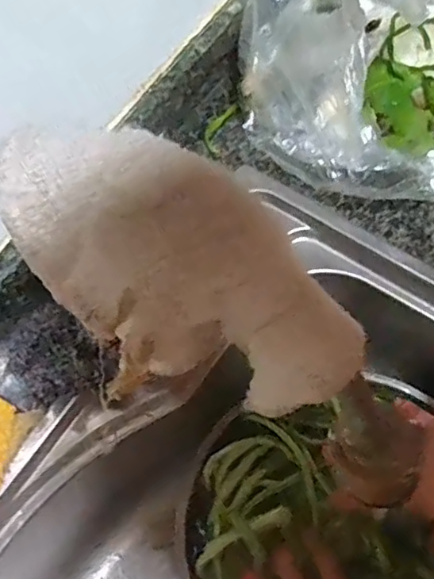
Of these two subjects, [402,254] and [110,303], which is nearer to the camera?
[110,303]

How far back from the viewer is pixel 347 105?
43.3cm

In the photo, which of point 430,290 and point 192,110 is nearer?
point 430,290

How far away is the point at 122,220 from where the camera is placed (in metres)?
0.188

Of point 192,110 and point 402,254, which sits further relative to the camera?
point 192,110

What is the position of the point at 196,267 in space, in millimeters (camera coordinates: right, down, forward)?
(-6, -6, 186)

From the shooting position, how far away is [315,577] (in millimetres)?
464

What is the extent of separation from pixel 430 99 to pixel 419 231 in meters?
0.109

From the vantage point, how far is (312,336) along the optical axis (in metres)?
0.206

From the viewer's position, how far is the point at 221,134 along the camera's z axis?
1.832ft

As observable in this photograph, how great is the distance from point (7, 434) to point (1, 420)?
0.037 ft

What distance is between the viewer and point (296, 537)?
495 mm

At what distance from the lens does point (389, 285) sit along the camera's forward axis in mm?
489

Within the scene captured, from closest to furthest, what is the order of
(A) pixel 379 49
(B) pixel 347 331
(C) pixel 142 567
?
(B) pixel 347 331 < (A) pixel 379 49 < (C) pixel 142 567

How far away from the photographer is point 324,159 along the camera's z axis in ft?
1.496

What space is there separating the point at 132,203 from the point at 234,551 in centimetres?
40.3

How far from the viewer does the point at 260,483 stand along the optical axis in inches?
20.39

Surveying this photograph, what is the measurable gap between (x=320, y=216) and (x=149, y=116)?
0.165 m

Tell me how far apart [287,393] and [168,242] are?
0.081m

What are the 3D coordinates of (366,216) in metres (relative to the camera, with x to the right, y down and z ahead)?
(0.131, -0.063, 0.506)

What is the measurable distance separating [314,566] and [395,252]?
277 mm

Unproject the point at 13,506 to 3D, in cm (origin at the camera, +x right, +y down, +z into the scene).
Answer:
(-15.2, 16.3, 44.3)

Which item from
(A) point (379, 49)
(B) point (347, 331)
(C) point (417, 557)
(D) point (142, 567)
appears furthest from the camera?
(D) point (142, 567)
